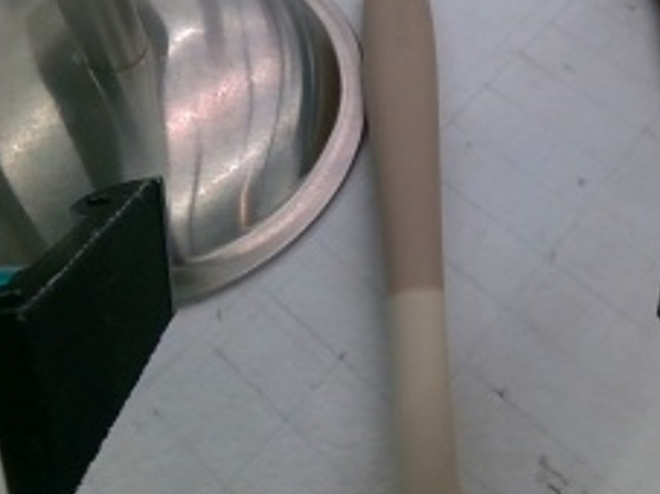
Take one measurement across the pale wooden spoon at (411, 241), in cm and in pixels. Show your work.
Actual span ≈ 1.5 cm
Endpoints: (383, 243), (441, 240)
Span in the image = √((441 − 383)² + (243 − 240)²) = 58 px
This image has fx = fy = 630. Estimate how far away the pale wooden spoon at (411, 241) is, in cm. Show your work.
Distance = focal length × actual span ÷ span in the image = 630 × 1.5 ÷ 58 = 16.3 cm
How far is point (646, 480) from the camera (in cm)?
14.7
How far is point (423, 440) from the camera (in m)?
0.139
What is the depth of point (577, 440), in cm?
15.1
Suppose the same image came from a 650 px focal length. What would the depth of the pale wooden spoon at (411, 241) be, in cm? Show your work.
Distance = focal length × actual span ÷ span in the image = 650 × 1.5 ÷ 58 = 16.8 cm
